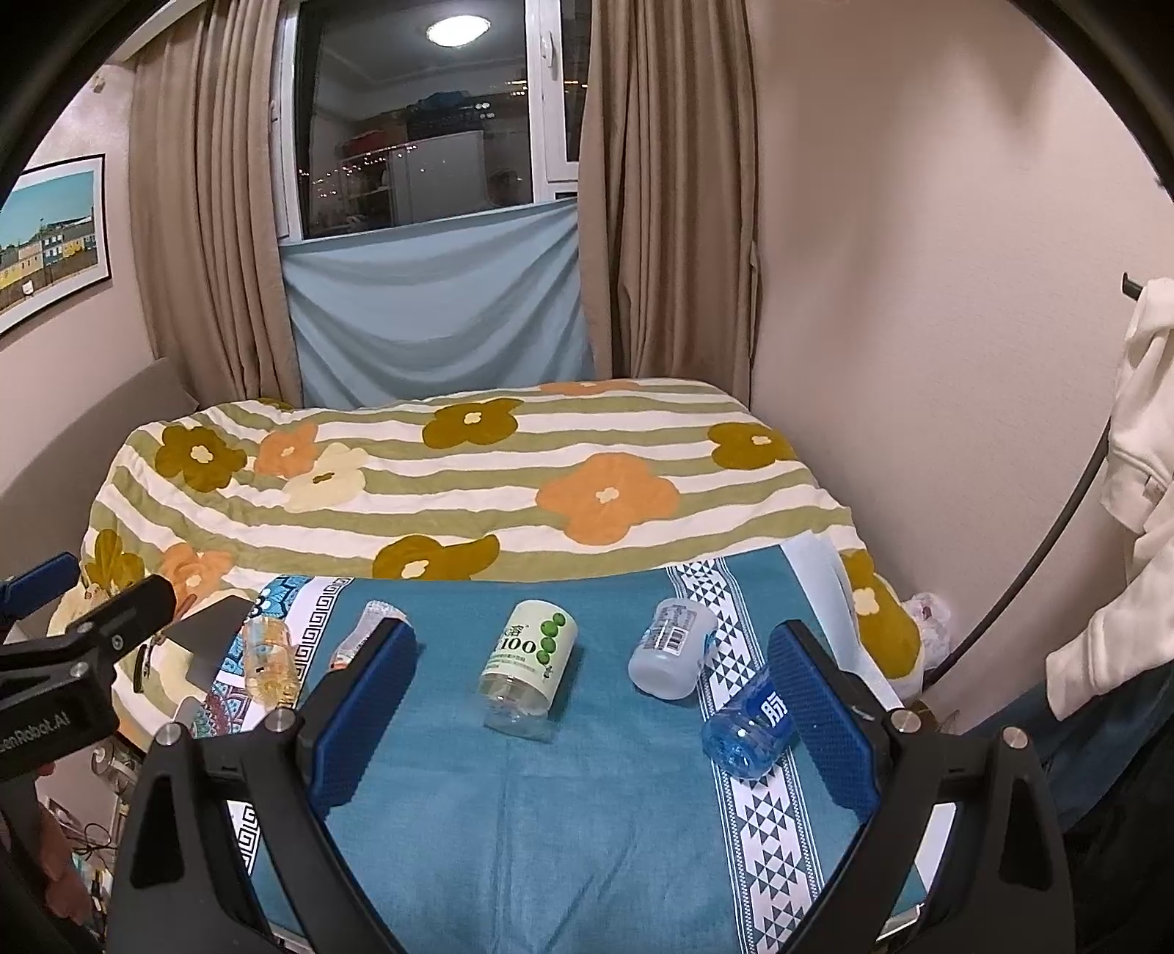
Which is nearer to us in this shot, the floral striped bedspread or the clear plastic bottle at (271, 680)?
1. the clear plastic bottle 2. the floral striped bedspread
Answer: 1
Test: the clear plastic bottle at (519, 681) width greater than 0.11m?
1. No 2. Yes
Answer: 1
